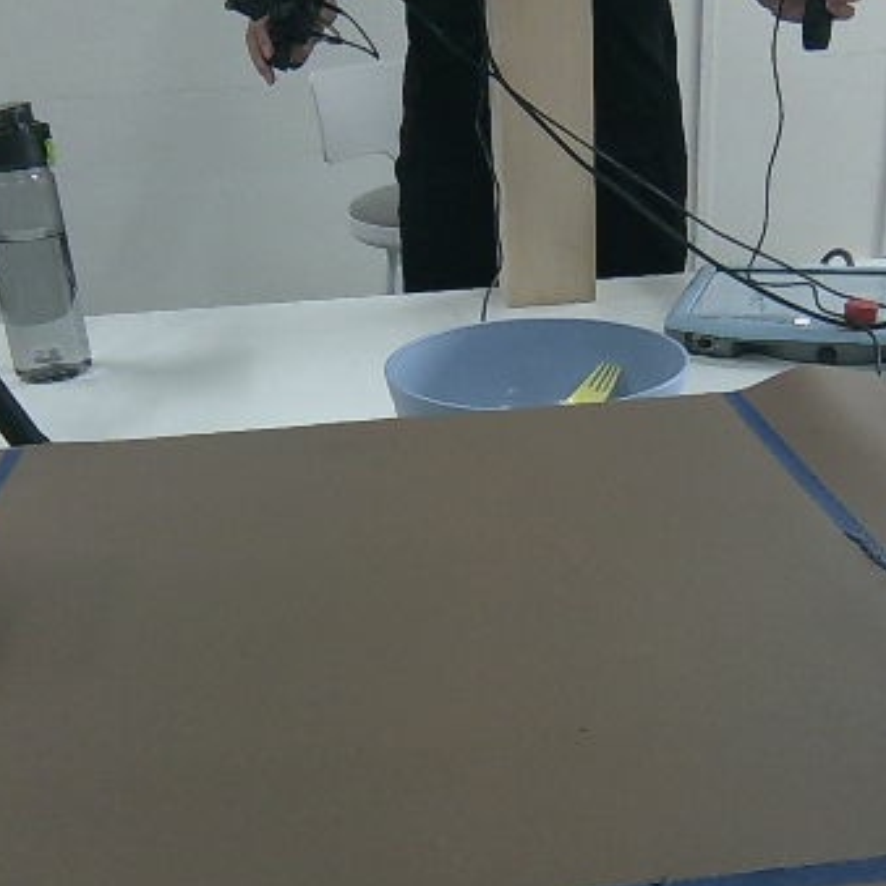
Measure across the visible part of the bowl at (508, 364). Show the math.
Physical span ≈ 19.6 cm
Opposite edges: (385, 374), (682, 351)
Span in the image = √((682 - 385)² + (374 - 351)²) = 298 px
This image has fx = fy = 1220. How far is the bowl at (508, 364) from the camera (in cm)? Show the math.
Distance from the camera = focal length · physical span / span in the image = 1220 · 19.6 / 298 = 80.2 cm
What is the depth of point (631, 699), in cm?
42.2
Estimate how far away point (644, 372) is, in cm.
82.3
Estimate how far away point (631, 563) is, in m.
0.515
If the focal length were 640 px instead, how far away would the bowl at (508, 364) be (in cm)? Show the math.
Distance from the camera = focal length · physical span / span in the image = 640 · 19.6 / 298 = 42.1 cm
